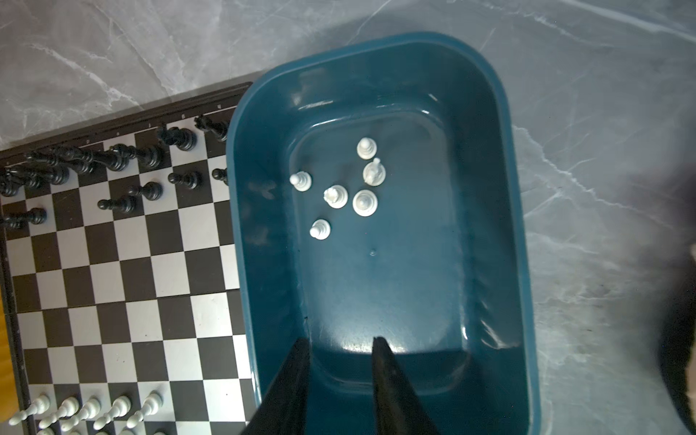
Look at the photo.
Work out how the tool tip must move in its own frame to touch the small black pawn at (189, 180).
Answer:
12.3 centimeters to the left, 1.7 centimeters up and 13.2 centimeters forward to get there.
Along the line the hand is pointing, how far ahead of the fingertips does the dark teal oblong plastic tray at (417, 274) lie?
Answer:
Around 9.3 centimeters forward.
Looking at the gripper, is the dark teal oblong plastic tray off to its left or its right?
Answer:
Right for the dark teal oblong plastic tray.
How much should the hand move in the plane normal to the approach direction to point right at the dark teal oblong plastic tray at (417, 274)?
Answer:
Aligning the claw with the dark teal oblong plastic tray at (417, 274) in the gripper's own frame takes 6.4 centimeters to the right and 4.4 centimeters down.
